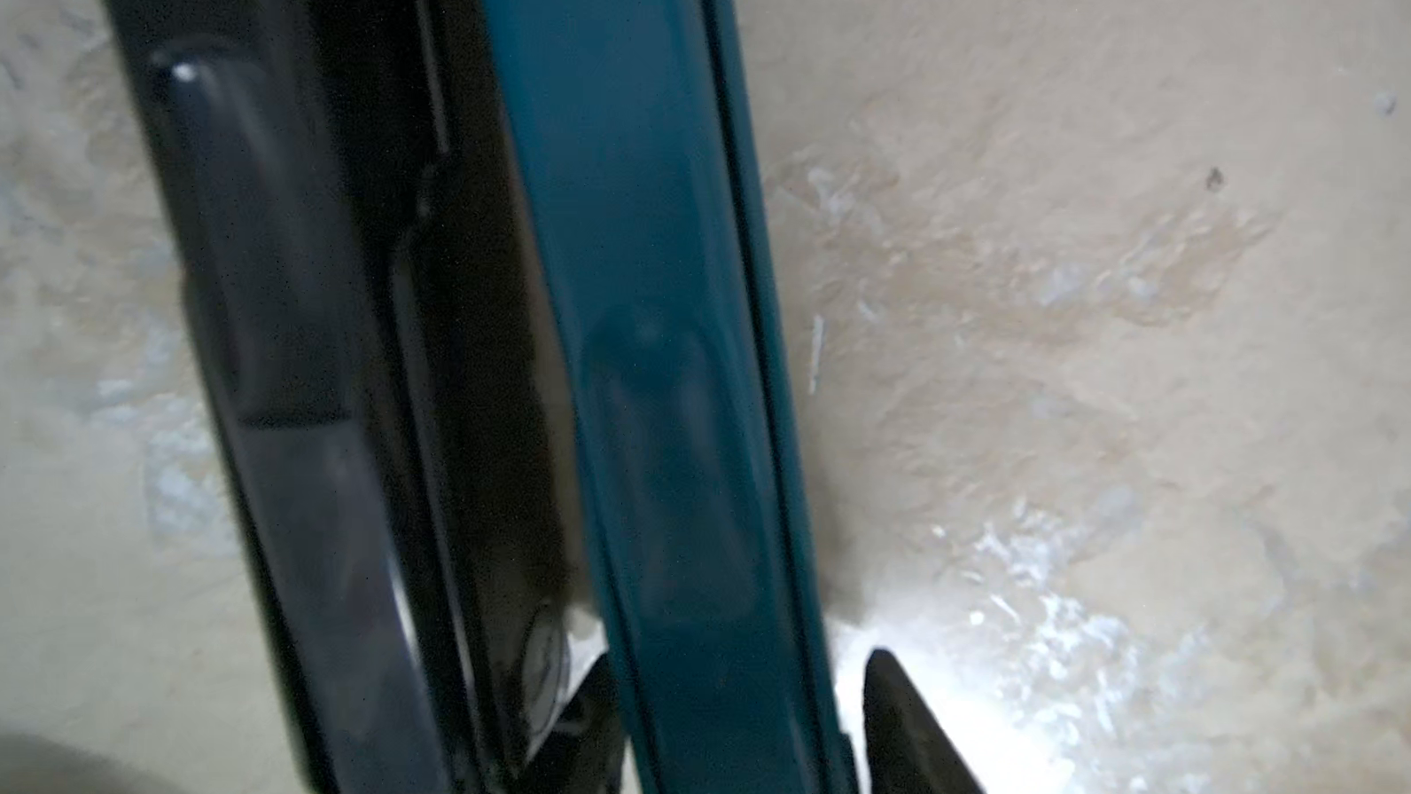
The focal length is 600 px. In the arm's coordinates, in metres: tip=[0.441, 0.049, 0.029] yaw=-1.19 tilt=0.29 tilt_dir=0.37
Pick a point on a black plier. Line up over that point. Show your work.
Black plier: at (321, 373)
Going straight down, the gripper lands at: (758, 636)
Gap right in the image ≈ -0.046 m
Gap up in the image ≈ 0.052 m
Image right, in the arm's axes = (cos(yaw), sin(yaw)) = (cos(-1.19), sin(-1.19)) = (0.372, -0.928)
Image up, in the arm's axes = (-sin(yaw), cos(yaw)) = (0.928, 0.372)
Move = gap right × image right + gap up × image up = -0.046 × (0.372, -0.928) + 0.052 × (0.928, 0.372) = (0.031, 0.062) m
Goal = tip + move = (0.441, 0.049) + (0.031, 0.062) = (0.472, 0.111) m
Length of the move = √(0.031² + 0.062²) = 0.069 m
Lined up before moving (within 0.02 m)? 0.069 ≥ 0.02, so no
